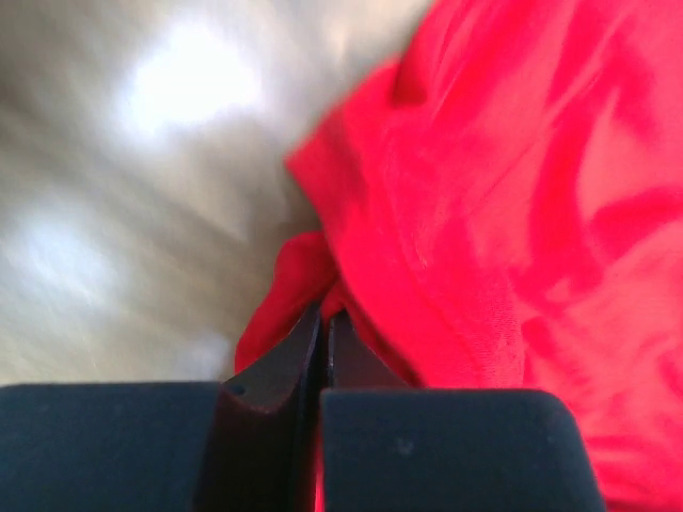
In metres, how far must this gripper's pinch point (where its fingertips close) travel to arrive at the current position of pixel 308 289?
0.011

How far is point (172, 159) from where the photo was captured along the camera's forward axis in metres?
0.146

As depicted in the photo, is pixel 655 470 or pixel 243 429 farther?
pixel 655 470

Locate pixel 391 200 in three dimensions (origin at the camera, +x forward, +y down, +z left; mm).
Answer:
(146, -21, -16)

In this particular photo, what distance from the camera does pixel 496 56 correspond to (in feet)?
0.553

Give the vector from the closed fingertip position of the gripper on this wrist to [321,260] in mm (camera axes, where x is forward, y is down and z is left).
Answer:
(4, -19, 2)

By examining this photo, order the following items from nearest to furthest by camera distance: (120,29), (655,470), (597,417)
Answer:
(120,29) → (597,417) → (655,470)

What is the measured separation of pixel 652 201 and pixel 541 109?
0.296ft

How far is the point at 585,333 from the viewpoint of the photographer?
220 mm

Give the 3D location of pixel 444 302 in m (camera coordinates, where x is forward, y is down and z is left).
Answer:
(0.152, 0.015, -0.037)

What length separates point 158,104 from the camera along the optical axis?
14.1 cm

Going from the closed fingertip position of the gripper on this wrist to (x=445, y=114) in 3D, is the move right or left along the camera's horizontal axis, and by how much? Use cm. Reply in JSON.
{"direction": "right", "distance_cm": 4.7}

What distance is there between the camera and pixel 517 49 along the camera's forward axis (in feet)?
0.556

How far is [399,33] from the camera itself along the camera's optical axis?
16.1cm

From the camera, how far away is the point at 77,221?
14.2 centimetres

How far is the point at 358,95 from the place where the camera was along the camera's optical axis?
15.7cm

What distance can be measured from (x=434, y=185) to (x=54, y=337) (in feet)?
0.498

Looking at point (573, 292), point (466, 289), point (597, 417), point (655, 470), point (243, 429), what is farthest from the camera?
point (655, 470)

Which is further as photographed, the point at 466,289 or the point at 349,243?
the point at 466,289

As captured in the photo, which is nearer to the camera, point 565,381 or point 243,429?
point 243,429

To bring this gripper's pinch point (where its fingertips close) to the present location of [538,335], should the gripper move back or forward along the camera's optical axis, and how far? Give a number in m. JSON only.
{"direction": "forward", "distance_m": 0.061}

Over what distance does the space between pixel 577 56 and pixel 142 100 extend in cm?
18.2

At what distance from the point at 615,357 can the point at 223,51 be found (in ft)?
0.813

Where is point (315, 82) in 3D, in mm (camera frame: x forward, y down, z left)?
(155, -67, 11)

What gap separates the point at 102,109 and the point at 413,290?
12.0 cm

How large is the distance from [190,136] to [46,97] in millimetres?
44

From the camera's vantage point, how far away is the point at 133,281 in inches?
5.98
